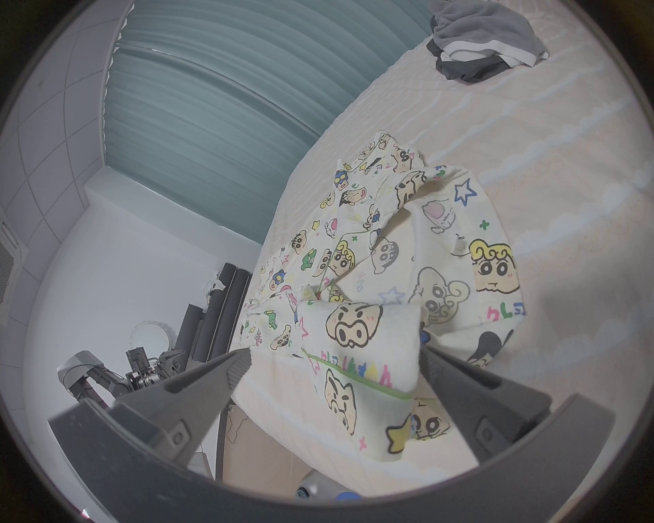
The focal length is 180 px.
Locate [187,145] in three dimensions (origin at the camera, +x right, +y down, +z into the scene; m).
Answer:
(-1.371, -1.140, 1.250)

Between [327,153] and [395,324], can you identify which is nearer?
[395,324]

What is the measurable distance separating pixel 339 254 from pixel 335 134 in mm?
786

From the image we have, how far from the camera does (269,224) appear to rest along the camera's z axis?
7.166 feet

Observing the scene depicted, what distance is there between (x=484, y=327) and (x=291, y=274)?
340 mm

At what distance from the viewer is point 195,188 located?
165.1 cm

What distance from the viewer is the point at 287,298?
0.318m

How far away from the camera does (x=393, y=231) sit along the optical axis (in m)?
0.196

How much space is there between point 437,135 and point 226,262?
235.8cm

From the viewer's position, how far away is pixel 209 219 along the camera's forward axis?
6.783 feet

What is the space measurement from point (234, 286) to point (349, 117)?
2037 mm

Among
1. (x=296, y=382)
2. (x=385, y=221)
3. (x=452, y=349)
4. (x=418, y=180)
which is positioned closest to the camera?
(x=452, y=349)

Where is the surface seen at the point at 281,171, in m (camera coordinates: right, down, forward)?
(-0.435, -0.878, 1.568)

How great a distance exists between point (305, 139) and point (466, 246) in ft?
5.223

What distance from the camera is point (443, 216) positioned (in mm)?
142

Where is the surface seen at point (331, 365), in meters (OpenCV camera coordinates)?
(0.004, 0.077, 0.120)

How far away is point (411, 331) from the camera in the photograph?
0.082m

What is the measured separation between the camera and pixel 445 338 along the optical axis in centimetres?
9.1

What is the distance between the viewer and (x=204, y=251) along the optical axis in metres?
1.913

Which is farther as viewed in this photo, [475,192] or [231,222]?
[231,222]

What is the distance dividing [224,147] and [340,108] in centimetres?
109.4

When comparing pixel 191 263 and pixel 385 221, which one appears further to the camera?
pixel 191 263

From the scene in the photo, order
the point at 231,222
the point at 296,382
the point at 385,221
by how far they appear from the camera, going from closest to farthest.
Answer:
the point at 385,221 < the point at 296,382 < the point at 231,222
